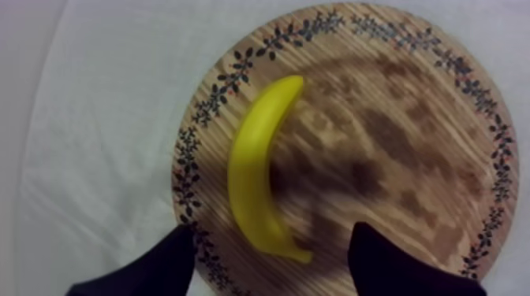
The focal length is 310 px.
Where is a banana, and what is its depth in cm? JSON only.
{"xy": [256, 169], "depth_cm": 26.9}
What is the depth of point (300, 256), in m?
0.28
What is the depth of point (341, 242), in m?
0.27
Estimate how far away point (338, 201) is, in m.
0.27
